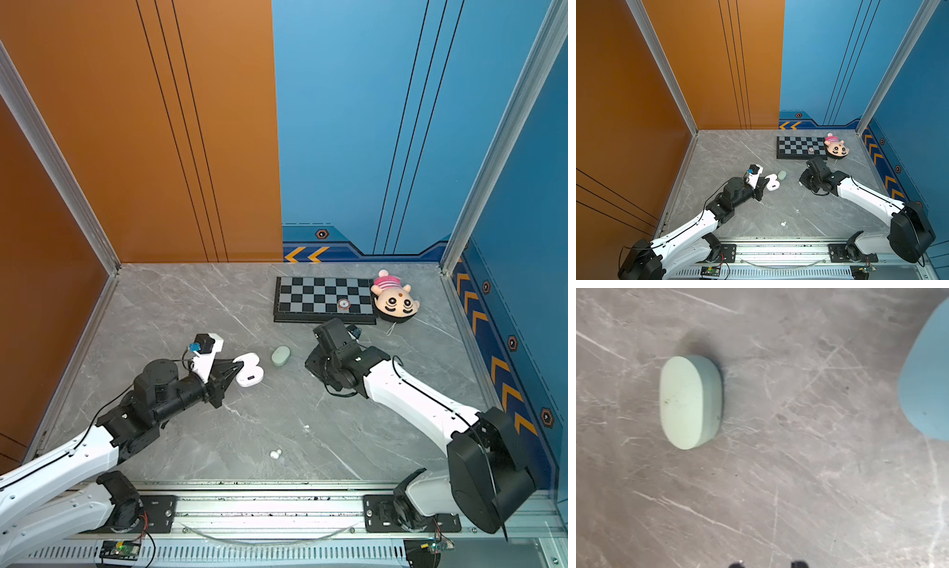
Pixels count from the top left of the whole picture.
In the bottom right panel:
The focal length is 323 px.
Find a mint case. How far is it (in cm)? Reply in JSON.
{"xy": [690, 401], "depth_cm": 20.7}
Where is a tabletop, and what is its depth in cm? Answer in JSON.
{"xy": [867, 514], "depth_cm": 18.2}
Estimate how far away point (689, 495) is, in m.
0.260
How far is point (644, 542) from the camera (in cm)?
30.3
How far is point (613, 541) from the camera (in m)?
0.333
